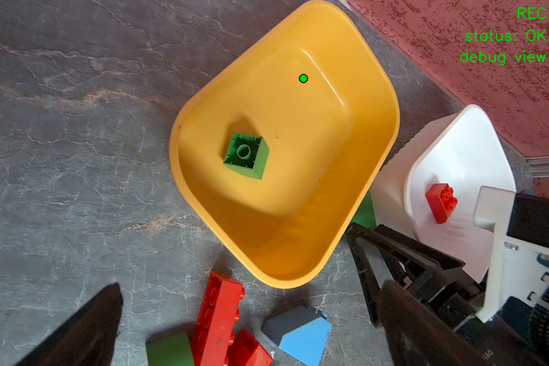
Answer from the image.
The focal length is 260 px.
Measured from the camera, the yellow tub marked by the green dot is 31.8 centimeters away.
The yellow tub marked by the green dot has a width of 16.5 centimeters.
